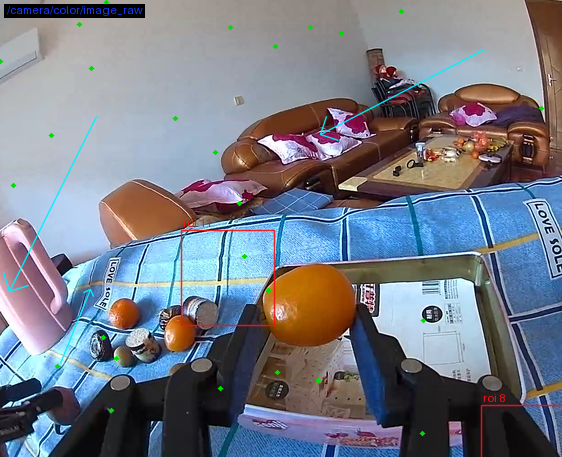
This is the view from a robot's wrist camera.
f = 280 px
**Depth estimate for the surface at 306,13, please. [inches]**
112.0 in

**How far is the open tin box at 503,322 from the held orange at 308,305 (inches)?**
5.7 in

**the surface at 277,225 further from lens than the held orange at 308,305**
yes

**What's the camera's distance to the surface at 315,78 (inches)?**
122.1 in

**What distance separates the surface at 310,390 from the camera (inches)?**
7.5 in

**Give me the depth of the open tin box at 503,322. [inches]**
5.3 in

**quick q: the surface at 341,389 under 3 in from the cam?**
no

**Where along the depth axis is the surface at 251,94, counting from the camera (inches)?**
104.6 in

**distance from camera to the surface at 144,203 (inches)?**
45.2 in

